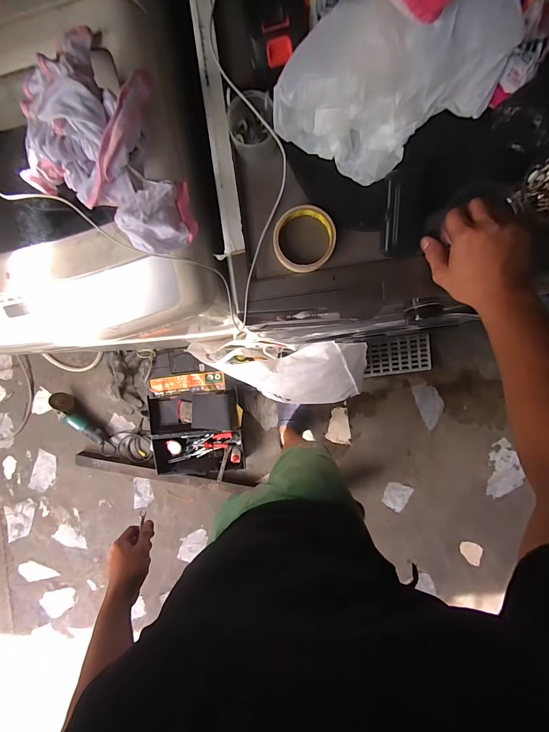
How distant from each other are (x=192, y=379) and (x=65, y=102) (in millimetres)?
858

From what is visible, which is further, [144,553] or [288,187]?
[144,553]

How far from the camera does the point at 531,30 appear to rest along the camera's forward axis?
1.363ft

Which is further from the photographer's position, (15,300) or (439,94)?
(15,300)

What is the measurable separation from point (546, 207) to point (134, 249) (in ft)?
1.788

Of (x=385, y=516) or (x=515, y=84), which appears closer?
(x=515, y=84)

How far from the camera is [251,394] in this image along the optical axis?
1408 mm

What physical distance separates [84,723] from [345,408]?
123.0 centimetres

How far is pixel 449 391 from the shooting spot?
137.3 cm

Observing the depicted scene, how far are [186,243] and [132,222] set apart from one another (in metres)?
0.077

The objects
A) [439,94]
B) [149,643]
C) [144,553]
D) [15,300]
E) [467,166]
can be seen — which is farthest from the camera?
[144,553]

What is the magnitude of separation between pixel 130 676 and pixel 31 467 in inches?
63.57

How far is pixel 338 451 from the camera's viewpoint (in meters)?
1.413

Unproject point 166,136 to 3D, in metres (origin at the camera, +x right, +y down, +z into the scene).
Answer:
(-0.157, -0.331, 0.488)

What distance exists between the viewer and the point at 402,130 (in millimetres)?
441

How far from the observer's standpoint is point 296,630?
322mm

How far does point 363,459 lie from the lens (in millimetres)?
1408

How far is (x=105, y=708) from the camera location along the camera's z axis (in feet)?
0.800

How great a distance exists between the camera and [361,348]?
0.974 m

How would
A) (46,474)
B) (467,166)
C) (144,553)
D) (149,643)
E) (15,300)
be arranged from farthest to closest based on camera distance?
(46,474)
(144,553)
(15,300)
(467,166)
(149,643)

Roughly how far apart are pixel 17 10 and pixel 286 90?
0.434 meters

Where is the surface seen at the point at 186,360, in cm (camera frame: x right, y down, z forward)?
(-31.3, -1.8, 117.2)

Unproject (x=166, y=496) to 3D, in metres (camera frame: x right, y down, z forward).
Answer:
(-0.476, 0.577, 1.443)
